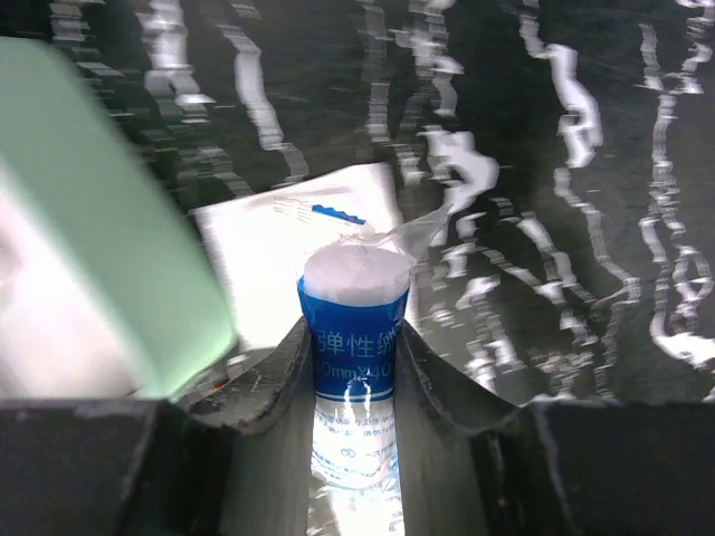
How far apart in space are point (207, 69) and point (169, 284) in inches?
4.50

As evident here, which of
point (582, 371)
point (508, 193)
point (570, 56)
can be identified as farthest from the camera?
point (582, 371)

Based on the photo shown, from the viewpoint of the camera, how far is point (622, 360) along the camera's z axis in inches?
8.60

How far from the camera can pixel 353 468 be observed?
0.477ft

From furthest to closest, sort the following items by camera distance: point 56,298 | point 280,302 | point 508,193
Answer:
point 56,298, point 280,302, point 508,193

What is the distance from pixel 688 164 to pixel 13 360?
1.498 feet

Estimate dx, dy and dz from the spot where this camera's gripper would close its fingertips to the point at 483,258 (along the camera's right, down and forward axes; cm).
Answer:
(6.3, -2.7, 7.1)

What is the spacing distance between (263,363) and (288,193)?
149mm

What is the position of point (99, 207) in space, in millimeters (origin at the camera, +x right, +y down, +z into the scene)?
(-131, -33, 217)

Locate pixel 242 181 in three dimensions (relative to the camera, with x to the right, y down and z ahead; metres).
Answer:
(-0.066, -0.051, 0.243)

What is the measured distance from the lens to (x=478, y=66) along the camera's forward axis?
191mm

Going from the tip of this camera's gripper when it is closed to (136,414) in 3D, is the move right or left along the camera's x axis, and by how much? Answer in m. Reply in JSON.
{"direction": "left", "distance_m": 0.016}

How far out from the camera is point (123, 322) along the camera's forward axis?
0.198 metres

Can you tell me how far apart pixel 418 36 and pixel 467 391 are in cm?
16.9

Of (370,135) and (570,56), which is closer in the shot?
(570,56)

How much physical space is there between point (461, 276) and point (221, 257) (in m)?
0.138

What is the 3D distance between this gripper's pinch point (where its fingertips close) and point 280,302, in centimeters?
11.7

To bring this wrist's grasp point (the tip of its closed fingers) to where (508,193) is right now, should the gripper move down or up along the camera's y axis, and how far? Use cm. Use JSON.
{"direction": "up", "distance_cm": 5.7}

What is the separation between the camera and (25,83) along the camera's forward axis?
0.715ft

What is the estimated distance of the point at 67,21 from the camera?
0.239 meters

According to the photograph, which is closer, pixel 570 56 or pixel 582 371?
pixel 570 56

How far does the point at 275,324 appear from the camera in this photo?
0.265 m

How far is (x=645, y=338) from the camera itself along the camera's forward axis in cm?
21.2

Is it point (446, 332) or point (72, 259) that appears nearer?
point (72, 259)

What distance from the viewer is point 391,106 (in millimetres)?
207

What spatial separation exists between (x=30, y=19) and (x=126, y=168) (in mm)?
99

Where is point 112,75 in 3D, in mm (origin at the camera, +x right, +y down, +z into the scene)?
(-140, -111, 243)
